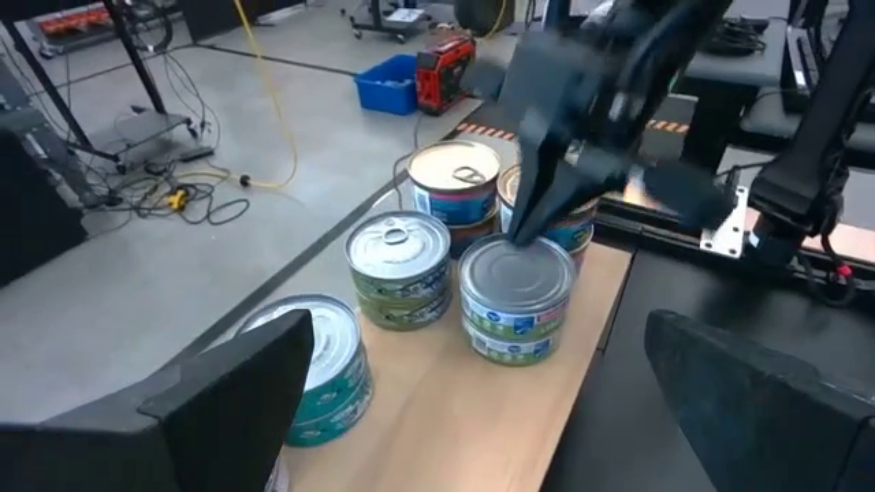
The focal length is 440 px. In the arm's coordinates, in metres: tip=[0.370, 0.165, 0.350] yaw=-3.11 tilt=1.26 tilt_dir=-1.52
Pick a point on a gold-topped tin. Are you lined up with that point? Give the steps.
Gold-topped tin: pixel (455, 185)
Going straight down, the gripper lands: below the picture
Offset right in the picture ≈ -0.005 m
Offset up in the picture ≈ 0.258 m
Picture right, in the arm's axes = (cos(yaw), sin(yaw)) = (cos(-3.11), sin(-3.11)) = (-1.000, -0.032)
Picture up, in the arm's axes = (-sin(yaw), cos(yaw)) = (0.032, -1.000)
Move = offset right * picture right + offset up * picture up = -0.005 * (-1.000, -0.032) + 0.258 * (0.032, -1.000) = (0.013, -0.258) m
Target = tip + move = (0.370, 0.165) + (0.013, -0.258) = (0.383, -0.093) m
Length of the move = sqrt(0.013^2 + (-0.258)^2) = 0.258 m
Lined up (within 0.02 m)? 0.258 >= 0.02, so no
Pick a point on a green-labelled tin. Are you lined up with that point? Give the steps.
Green-labelled tin: pixel (398, 274)
Going straight down, the gripper lands: below the picture
Offset right in the picture ≈ -0.050 m
Offset up in the picture ≈ 0.175 m
Picture right, in the arm's axes = (cos(yaw), sin(yaw)) = (cos(-3.11), sin(-3.11)) = (-1.000, -0.032)
Picture up, in the arm's axes = (-sin(yaw), cos(yaw)) = (0.032, -1.000)
Move = offset right * picture right + offset up * picture up = -0.050 * (-1.000, -0.032) + 0.175 * (0.032, -1.000) = (0.056, -0.173) m
Target = tip + move = (0.370, 0.165) + (0.056, -0.173) = (0.426, -0.008) m
Length of the move = sqrt(0.056^2 + (-0.173)^2) = 0.182 m
Lined up (within 0.02 m)? 0.182 >= 0.02, so no
